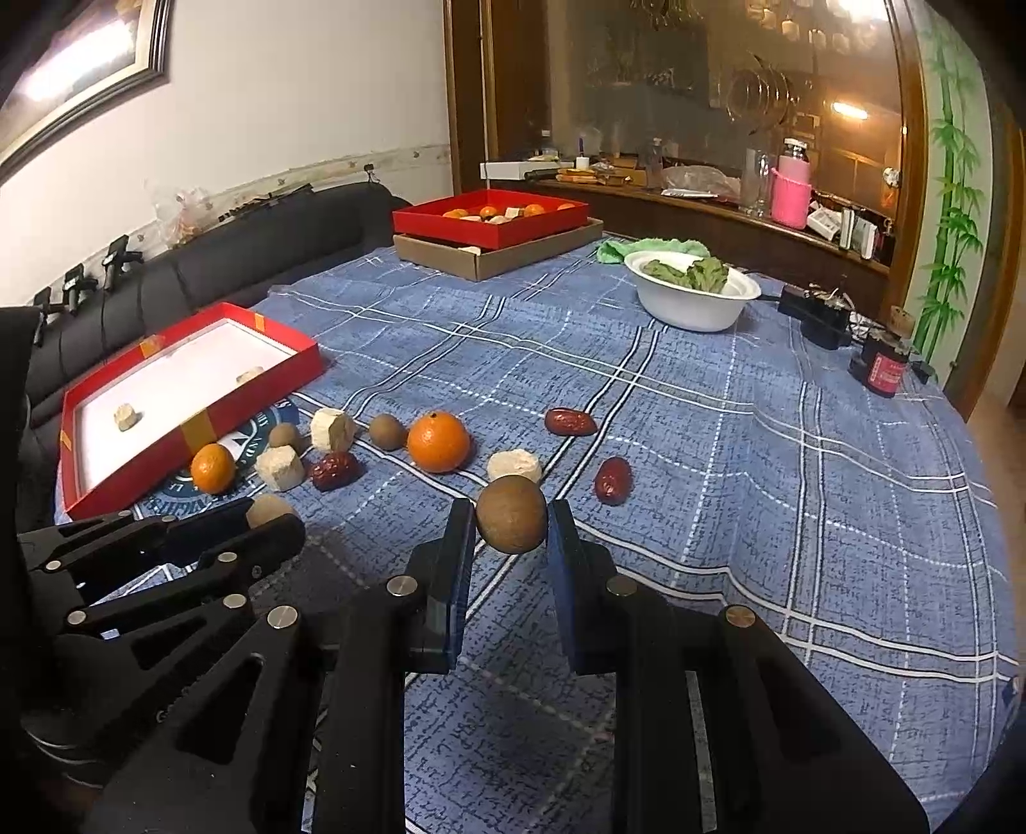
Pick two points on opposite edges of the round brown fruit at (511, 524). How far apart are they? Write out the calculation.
Physical size ≈ 2.4 cm
Endpoints: (507, 477), (515, 554)
Apparent size = √((515 − 507)² + (554 − 477)²) = 77 px
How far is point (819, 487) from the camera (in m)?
0.193
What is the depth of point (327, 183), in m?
1.234
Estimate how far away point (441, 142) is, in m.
1.449
